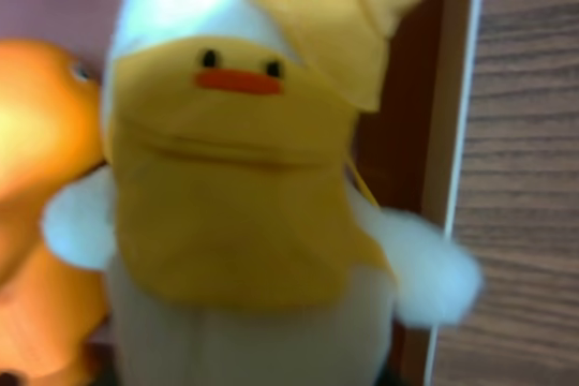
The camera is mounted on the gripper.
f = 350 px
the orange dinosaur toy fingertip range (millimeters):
109
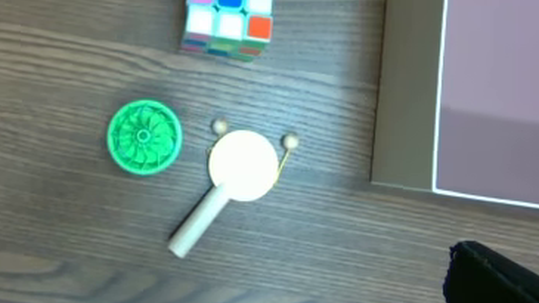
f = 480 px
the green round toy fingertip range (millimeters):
241
